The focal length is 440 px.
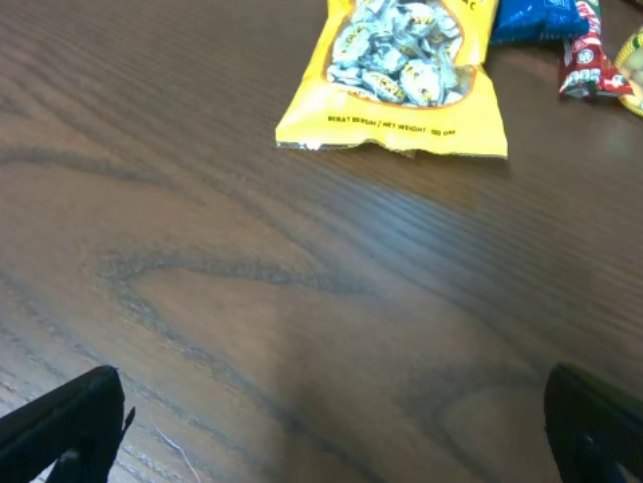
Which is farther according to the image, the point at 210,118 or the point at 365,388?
the point at 210,118

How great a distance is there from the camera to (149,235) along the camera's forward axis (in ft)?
0.638

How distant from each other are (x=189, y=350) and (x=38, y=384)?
5.6 cm

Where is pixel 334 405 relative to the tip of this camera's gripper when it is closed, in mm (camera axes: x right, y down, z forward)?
(4, 30, 75)

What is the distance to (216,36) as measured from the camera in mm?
253

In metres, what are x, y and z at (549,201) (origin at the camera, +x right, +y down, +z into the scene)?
(0.118, -0.020, 0.222)

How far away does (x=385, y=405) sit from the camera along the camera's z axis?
6.76 inches

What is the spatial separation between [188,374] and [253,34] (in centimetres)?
19.6

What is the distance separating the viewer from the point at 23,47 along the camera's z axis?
23.6 centimetres

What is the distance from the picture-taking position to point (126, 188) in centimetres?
20.4

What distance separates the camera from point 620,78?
238 mm

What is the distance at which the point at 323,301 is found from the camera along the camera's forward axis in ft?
0.618

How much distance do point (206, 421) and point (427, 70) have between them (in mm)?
186

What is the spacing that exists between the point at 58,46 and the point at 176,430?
0.703 ft

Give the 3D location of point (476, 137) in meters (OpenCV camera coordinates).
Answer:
(0.073, -0.049, 0.203)

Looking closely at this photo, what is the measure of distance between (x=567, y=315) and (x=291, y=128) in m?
0.156

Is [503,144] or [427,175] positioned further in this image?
[427,175]

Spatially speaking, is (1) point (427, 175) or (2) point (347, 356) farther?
(1) point (427, 175)

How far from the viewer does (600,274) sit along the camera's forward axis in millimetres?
206

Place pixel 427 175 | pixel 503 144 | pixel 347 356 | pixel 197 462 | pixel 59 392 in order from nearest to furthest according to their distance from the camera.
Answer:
pixel 59 392, pixel 197 462, pixel 347 356, pixel 503 144, pixel 427 175

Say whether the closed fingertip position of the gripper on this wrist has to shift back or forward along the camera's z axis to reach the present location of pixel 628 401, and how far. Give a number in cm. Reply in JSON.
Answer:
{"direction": "back", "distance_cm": 2.2}

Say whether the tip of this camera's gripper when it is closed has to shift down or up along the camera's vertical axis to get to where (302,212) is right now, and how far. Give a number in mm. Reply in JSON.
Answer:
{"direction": "up", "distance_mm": 48}

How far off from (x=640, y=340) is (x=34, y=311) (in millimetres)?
262

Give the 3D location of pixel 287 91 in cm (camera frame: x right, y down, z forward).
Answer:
(-1.9, -8.2, 23.9)

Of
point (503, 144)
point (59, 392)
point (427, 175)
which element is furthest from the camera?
point (427, 175)

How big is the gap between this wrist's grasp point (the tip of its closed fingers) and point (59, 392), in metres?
0.052

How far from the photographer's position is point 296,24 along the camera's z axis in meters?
0.264
